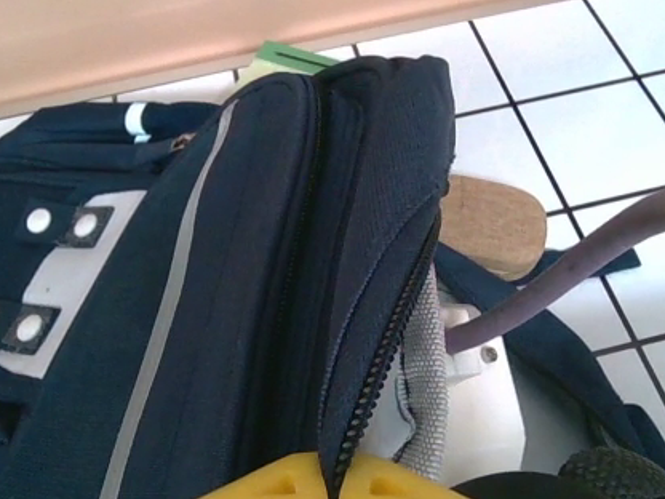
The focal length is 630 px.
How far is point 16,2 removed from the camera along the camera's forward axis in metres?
0.462

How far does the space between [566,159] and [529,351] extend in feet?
0.589

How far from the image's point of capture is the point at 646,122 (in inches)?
18.19

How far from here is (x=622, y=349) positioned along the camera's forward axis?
37.5 cm

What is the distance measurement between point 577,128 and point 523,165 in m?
0.055

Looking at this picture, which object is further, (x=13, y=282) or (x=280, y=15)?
(x=280, y=15)

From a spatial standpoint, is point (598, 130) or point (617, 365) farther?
point (598, 130)

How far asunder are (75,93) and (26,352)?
10.92 inches

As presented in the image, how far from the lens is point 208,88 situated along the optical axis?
508 millimetres

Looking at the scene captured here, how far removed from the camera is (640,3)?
1.727ft

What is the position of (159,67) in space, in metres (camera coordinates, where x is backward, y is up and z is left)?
(-0.527, 0.152, 0.145)

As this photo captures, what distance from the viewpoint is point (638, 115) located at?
18.34 inches

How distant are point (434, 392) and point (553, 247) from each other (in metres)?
0.327

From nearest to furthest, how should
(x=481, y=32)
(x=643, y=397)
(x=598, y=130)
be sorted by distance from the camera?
(x=643, y=397), (x=598, y=130), (x=481, y=32)

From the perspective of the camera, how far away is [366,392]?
87mm

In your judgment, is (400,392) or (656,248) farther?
(656,248)

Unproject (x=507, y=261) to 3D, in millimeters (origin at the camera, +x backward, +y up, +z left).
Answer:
(-380, -7, -105)

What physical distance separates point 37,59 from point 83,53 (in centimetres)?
3.7

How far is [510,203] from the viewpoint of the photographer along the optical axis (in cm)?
39.4

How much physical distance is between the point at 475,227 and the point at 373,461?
31.3 cm

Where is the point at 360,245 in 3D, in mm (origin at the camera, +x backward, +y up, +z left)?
(-101, 1, -4)

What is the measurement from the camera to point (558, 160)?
0.449m

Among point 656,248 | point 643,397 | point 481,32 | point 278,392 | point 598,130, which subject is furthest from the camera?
point 481,32
